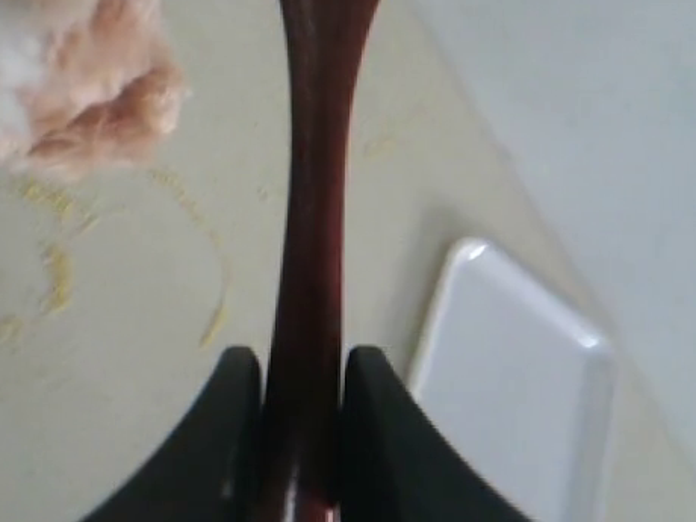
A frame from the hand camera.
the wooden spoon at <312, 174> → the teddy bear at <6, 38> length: 11.8cm
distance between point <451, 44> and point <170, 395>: 33.3cm
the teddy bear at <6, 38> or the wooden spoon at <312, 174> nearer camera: the wooden spoon
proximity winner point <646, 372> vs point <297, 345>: point <297, 345>
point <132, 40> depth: 20.8cm
